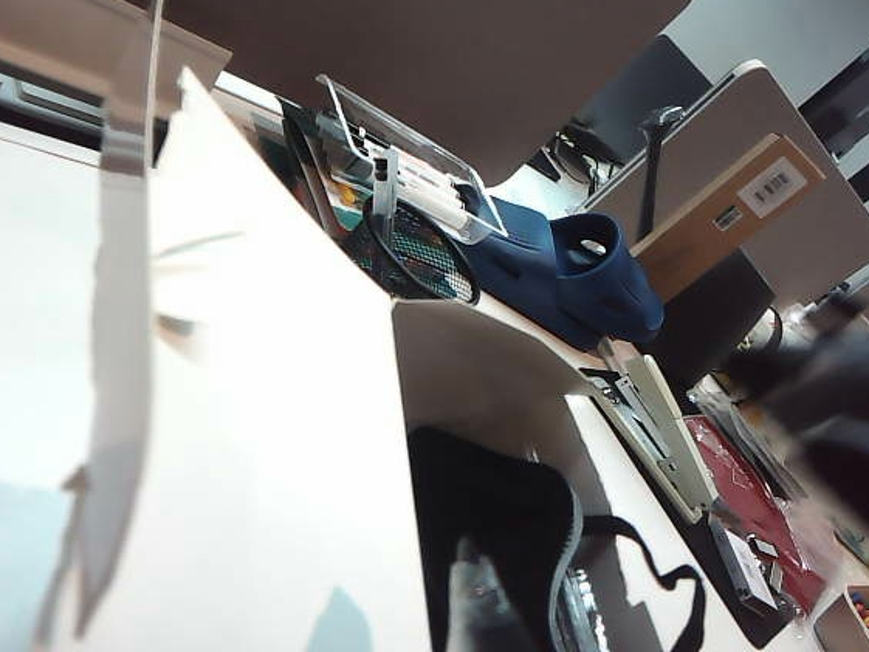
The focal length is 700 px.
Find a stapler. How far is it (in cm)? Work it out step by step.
Pixel: (635, 400)
Edge pixels: (632, 450), (683, 424)
Size in pixels = √((683 − 632)² + (450 − 424)²) = 57 px
True size ≈ 5.4 cm
Depth = focal length × true size ÷ size in pixels = 700 × 5.4 ÷ 57 = 66.3 cm
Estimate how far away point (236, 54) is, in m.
0.568
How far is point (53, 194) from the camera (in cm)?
38.5
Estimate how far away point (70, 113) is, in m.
0.444
